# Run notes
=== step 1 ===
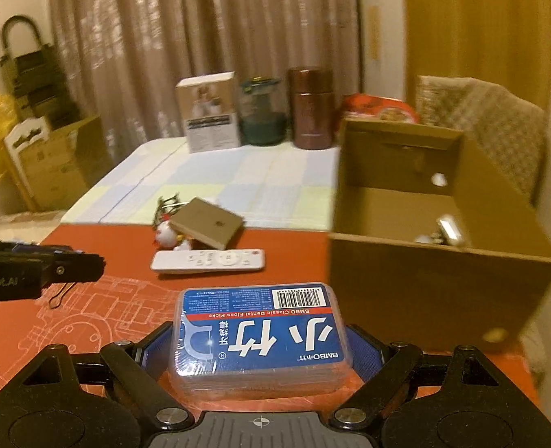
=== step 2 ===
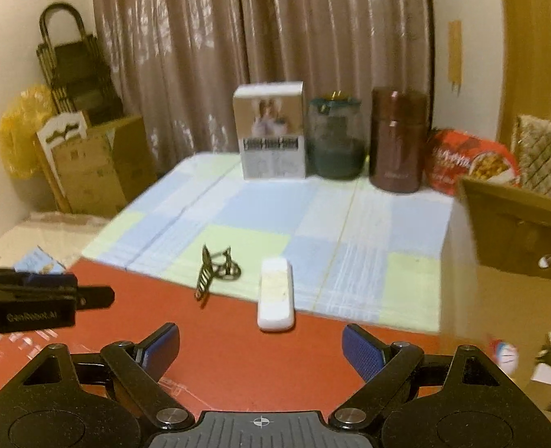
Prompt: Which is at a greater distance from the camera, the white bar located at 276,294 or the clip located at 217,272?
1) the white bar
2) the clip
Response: 2)

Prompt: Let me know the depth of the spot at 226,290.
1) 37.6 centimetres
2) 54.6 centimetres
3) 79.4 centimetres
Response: 1)

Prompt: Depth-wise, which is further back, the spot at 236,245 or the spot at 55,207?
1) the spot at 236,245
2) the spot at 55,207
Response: 2)

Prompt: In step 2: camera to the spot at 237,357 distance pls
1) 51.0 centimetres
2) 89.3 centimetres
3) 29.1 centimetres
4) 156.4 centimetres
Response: 3)

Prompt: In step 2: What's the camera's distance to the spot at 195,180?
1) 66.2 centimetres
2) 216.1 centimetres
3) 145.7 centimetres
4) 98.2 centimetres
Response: 1)

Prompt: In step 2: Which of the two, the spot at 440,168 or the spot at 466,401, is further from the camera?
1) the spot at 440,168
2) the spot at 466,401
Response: 1)

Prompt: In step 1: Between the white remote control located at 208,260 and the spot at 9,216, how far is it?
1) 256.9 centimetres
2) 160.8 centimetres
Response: 2)

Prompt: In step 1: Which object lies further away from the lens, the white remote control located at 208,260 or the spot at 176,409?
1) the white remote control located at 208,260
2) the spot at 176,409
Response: 1)

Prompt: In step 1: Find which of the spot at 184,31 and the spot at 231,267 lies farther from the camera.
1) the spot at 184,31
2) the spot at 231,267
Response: 1)

